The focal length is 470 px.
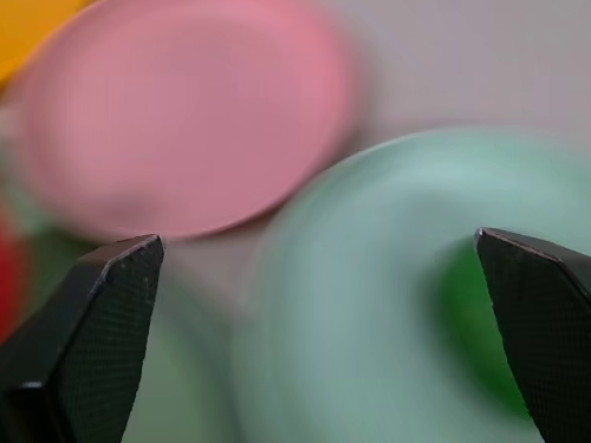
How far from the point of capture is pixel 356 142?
245mm

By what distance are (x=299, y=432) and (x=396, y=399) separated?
3.9 cm

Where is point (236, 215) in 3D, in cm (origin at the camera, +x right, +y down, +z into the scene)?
(-2.8, -0.3, 22.3)

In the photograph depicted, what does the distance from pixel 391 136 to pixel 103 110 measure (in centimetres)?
16.7

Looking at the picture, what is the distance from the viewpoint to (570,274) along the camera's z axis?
7.4 centimetres

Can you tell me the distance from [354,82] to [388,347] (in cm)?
14.8

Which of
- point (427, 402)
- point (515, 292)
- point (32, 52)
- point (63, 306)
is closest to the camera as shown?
point (63, 306)

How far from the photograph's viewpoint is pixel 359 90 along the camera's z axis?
0.260m

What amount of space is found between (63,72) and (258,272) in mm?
184

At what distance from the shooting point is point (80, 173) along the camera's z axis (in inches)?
9.75

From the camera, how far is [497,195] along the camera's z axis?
0.228 metres

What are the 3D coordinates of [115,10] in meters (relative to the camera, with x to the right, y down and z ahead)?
(-0.121, -0.142, 0.304)

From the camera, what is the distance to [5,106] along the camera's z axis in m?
0.277

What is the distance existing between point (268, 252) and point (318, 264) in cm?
2.4

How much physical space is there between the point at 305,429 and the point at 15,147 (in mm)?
214

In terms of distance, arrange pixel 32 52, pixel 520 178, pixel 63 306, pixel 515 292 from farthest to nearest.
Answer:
pixel 32 52 → pixel 520 178 → pixel 515 292 → pixel 63 306

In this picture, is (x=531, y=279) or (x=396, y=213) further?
(x=396, y=213)

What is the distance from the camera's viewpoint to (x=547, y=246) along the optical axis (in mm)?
84

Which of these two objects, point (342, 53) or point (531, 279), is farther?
point (342, 53)

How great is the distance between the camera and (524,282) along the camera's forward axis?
0.086m

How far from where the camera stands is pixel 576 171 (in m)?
0.232

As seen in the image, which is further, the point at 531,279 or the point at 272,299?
the point at 272,299

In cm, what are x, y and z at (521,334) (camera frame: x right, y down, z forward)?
(4.2, 2.1, 8.8)
